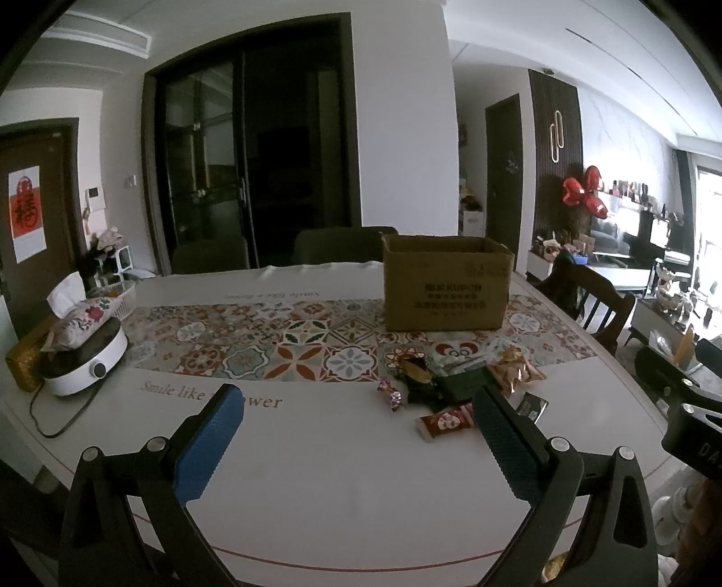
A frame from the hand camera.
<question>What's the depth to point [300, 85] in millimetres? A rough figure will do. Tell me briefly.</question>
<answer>The distance between the lens and point [300, 85] is 1342 mm.</answer>
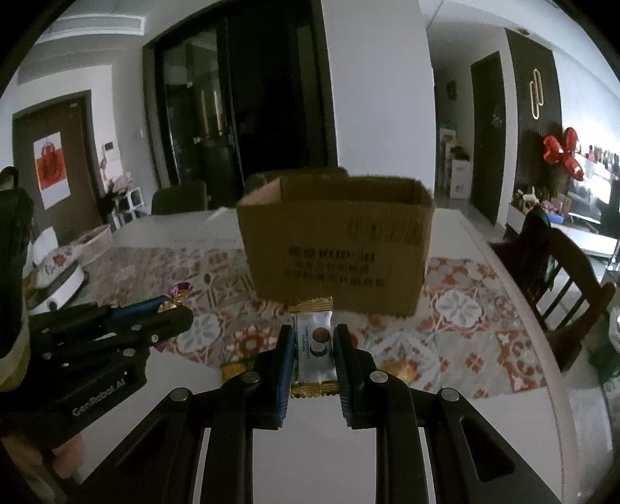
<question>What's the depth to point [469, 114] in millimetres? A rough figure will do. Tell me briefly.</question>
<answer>The distance between the lens and point [469, 114] is 2359 mm.</answer>
